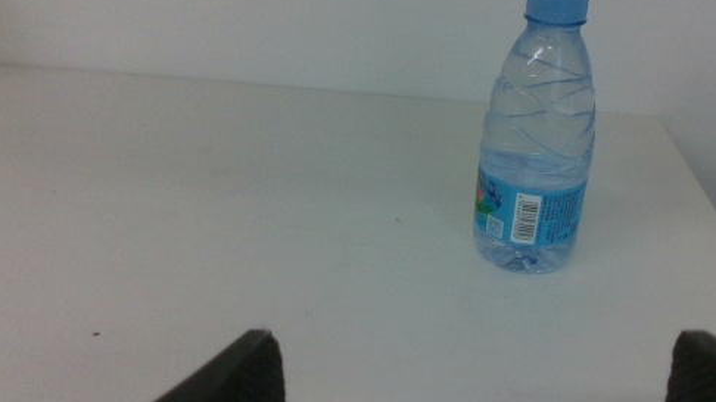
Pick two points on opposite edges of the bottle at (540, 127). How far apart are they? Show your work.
Real size ≈ 6.2 cm
Edge pixels: (485, 119), (593, 135)
Size in the image = sqrt((593 - 485)^2 + (135 - 119)^2) = 109 px
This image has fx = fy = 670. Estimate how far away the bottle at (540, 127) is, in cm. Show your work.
Distance from the camera = focal length * real size / size in the image = 670 * 6.2 / 109 = 38.1 cm
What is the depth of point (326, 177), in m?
0.493
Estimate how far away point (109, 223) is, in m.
0.418
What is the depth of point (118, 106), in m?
0.560
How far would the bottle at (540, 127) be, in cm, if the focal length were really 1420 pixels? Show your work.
Distance from the camera = focal length * real size / size in the image = 1420 * 6.2 / 109 = 80.8 cm
